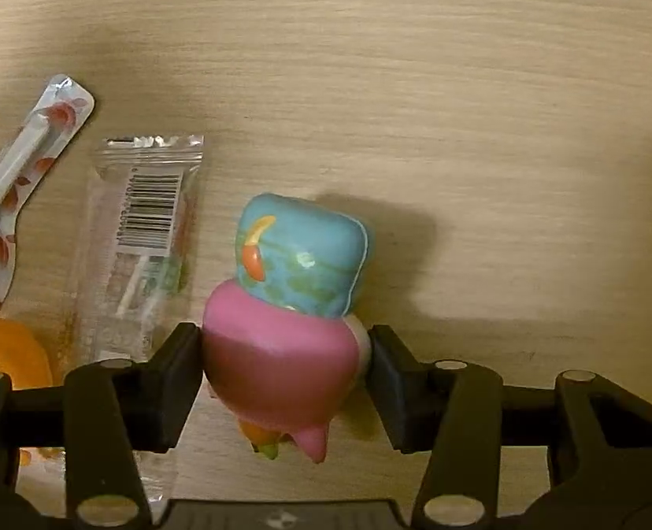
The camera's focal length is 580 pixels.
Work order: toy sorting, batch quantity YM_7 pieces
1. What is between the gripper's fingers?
A pink and blue toy
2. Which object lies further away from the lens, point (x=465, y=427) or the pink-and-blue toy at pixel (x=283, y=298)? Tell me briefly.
The pink-and-blue toy at pixel (x=283, y=298) is more distant.
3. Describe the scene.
A black gripper has its fingers on either side of a pink and blue toy above a light wood-grain surface. To the left are a clear plastic packet with a barcode, a wrapper with a red pattern, and part of an orange object.
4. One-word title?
Gripping
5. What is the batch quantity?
YM_7 pieces
